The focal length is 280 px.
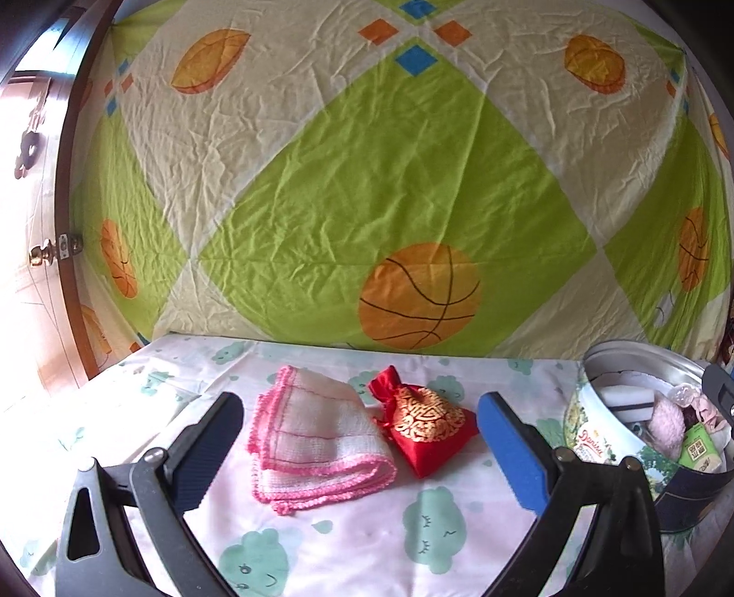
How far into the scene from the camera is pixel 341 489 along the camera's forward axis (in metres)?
0.17

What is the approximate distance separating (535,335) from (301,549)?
0.38 metres

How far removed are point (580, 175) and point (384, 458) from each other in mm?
371

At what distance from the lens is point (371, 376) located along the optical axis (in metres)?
0.34

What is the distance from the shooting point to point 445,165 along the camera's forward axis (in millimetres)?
272

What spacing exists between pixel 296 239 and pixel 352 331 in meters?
0.14

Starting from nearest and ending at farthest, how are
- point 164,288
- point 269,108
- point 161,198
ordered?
point 269,108 < point 161,198 < point 164,288

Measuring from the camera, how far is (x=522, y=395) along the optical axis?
0.918ft

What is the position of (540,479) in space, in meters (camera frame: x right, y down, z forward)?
(0.049, 0.049, 0.055)

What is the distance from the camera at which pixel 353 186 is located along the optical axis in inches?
11.49

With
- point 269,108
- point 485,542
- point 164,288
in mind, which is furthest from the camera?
point 164,288

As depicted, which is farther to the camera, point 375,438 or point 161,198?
point 161,198

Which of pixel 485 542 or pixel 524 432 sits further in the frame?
pixel 485 542

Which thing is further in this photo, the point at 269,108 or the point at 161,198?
the point at 161,198

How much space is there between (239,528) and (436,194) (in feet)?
1.14

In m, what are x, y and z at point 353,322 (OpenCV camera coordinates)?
(-0.017, 0.030, 0.354)

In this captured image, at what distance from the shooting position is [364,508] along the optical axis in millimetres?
156

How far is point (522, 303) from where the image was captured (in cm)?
32.7

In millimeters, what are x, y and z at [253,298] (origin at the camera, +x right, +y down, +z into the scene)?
(-152, -1, 356)

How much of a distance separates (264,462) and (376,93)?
1.208ft

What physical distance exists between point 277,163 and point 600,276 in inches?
17.86

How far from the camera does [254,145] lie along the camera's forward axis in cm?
28.9

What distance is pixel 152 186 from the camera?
1.053 ft
